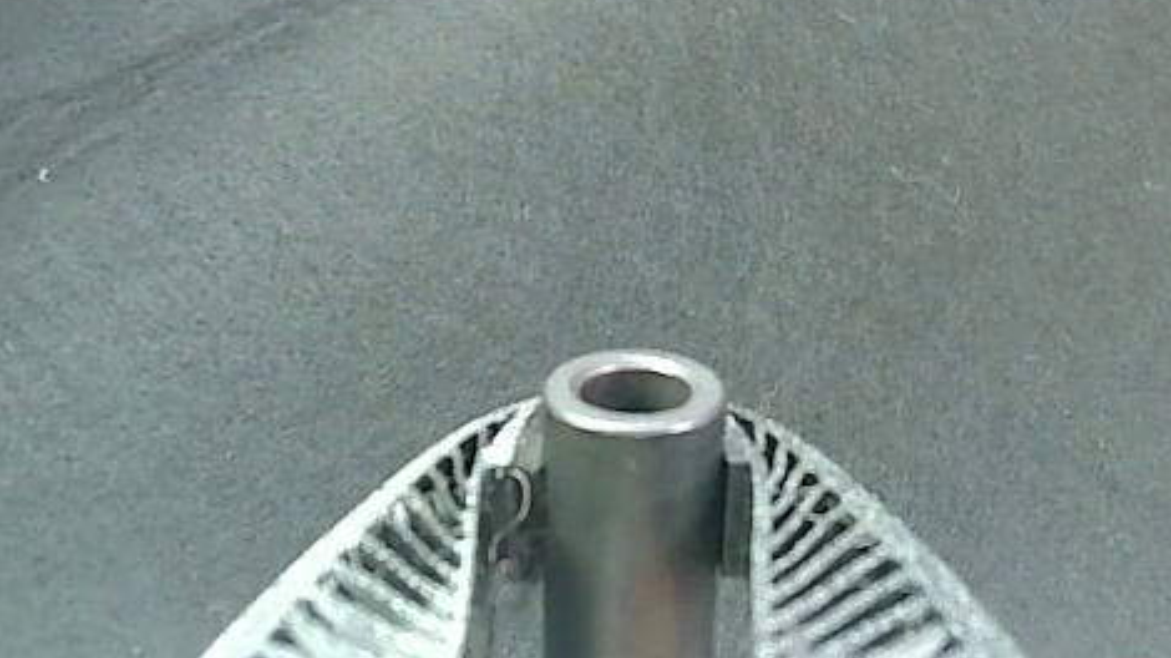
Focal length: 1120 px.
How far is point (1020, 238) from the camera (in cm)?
29.0
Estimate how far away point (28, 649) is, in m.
0.18
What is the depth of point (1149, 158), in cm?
32.2
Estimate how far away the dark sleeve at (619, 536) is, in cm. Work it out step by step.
Real size ≈ 2.0 cm
Endpoints: (538, 534), (722, 540)
Apparent size = √((722 − 538)² + (540 − 534)²) = 184 px
Distance = focal length × real size / apparent size = 1120 × 2.0 / 184 = 12.2 cm
